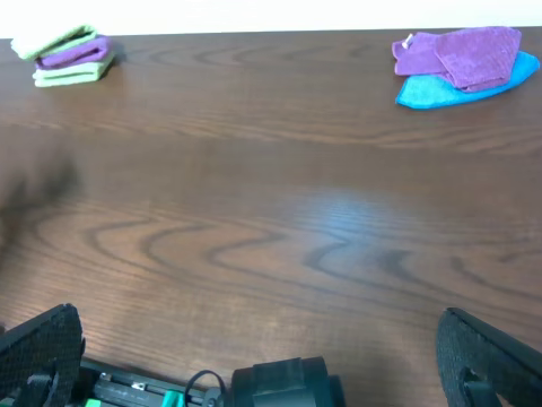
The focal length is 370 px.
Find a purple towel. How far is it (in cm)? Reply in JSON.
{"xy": [90, 51], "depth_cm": 78.2}
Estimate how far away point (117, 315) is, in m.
0.463
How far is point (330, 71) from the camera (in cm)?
70.1
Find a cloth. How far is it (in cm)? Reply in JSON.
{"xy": [85, 72], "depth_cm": 79.8}
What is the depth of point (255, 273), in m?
0.469
